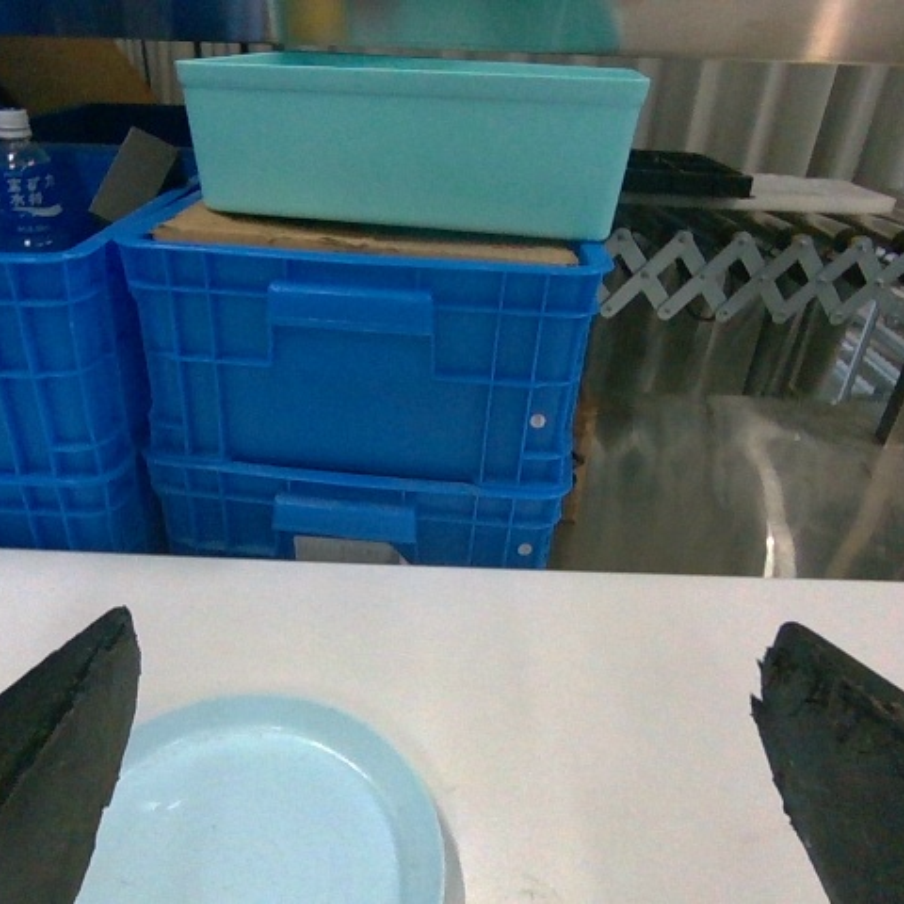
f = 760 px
> Which side of the fingers is the deep blue crate near [296, 358] on, and how far over in m?
left 0.071
> Along the gripper's pointing direction, how far is the fingertip plane from the deep blue crate near [296, 358] in m? Digits only.
0.394
